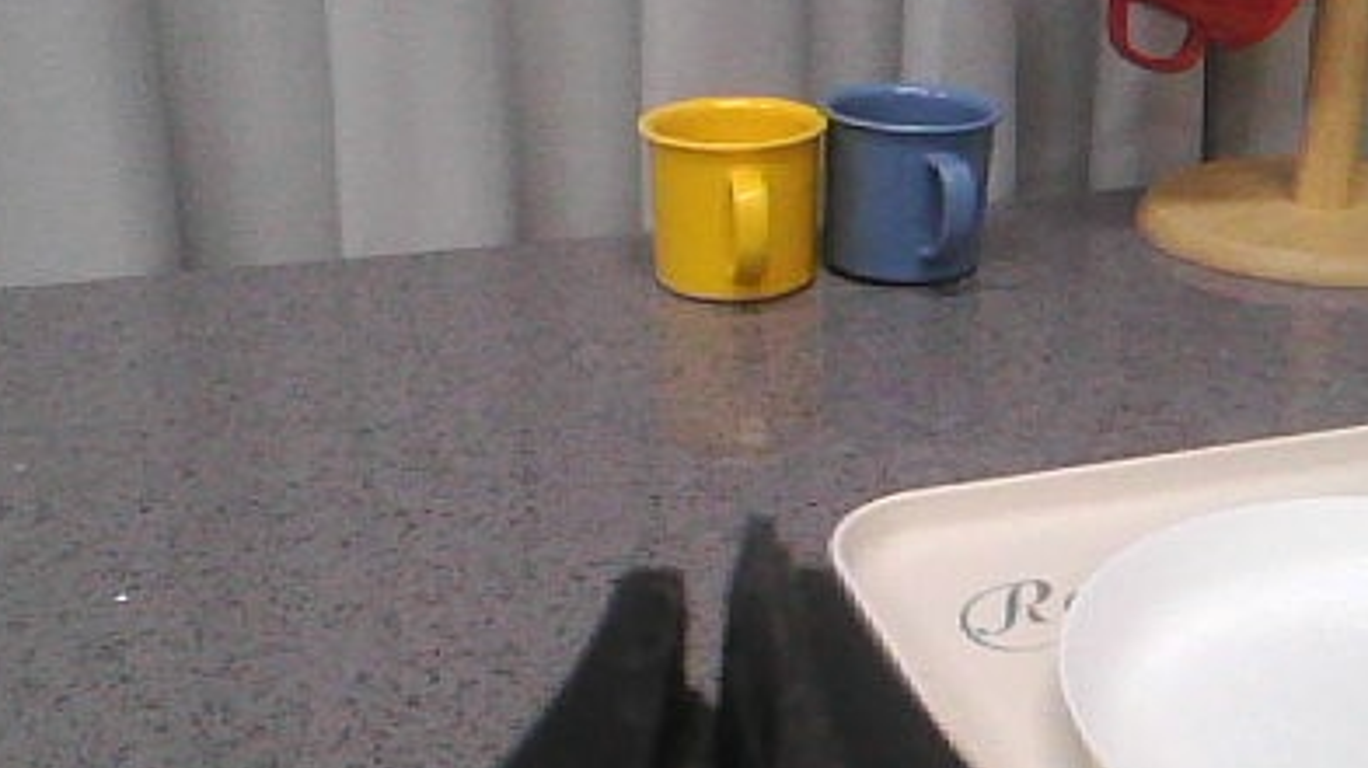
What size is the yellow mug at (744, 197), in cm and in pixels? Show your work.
Physical size ≈ 6.7 cm
Edge pixels: (654, 197), (818, 197)
Apparent size = 818 - 654 = 164 px
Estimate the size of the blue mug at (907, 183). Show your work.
Physical size ≈ 6.7 cm
Edge pixels: (828, 183), (985, 183)
Apparent size = 985 - 828 = 157 px
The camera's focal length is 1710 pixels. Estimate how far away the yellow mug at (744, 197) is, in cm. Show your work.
Depth = focal length * physical size / apparent size = 1710 * 6.7 / 164 = 69.9 cm
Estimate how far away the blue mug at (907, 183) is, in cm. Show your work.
Depth = focal length * physical size / apparent size = 1710 * 6.7 / 157 = 73.0 cm
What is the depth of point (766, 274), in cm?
69.0
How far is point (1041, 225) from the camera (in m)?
0.79
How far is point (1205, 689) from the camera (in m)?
0.42
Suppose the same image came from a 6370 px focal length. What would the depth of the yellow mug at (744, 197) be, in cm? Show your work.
Depth = focal length * physical size / apparent size = 6370 * 6.7 / 164 = 260.2 cm
